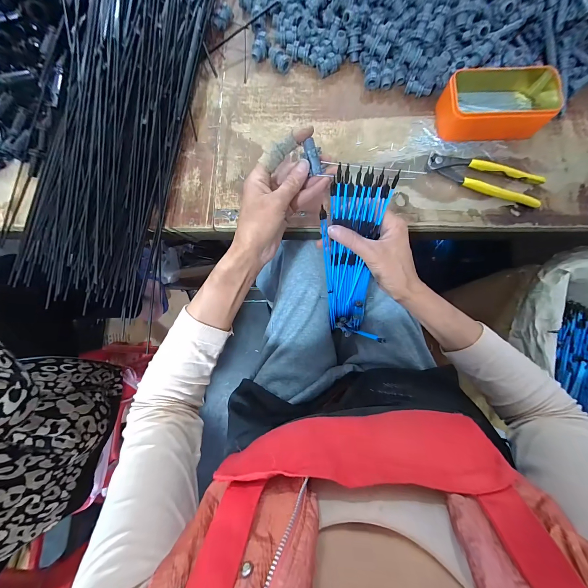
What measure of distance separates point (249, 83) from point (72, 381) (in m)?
0.632

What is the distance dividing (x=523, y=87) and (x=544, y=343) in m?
0.372

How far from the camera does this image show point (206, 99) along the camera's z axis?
0.408 metres

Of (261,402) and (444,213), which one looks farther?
(261,402)

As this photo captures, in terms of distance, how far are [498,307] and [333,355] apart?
0.336m

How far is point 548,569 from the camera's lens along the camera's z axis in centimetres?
14.2

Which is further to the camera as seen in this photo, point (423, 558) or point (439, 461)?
point (439, 461)

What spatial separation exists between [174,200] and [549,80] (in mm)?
546

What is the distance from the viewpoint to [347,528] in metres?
0.192

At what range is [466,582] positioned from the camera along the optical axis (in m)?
0.154

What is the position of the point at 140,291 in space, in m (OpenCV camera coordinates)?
(-0.482, -0.007, 0.812)

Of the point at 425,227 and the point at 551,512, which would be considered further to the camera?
the point at 425,227

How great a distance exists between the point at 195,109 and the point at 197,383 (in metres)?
0.408

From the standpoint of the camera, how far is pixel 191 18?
377 mm

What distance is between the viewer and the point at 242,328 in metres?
1.037

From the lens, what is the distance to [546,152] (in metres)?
0.378

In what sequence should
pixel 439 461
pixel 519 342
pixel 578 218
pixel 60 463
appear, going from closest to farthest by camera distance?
pixel 439 461
pixel 578 218
pixel 519 342
pixel 60 463

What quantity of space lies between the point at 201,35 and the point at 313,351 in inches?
20.13

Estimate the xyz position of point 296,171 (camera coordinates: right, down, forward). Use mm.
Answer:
(3, -135, 286)

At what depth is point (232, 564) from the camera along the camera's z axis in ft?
0.524

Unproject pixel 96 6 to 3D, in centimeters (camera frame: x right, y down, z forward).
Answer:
(-28.1, -40.8, 36.9)

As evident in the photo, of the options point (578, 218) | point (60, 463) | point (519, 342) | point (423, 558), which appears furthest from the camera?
point (60, 463)

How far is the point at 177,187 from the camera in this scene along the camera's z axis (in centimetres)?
38.7
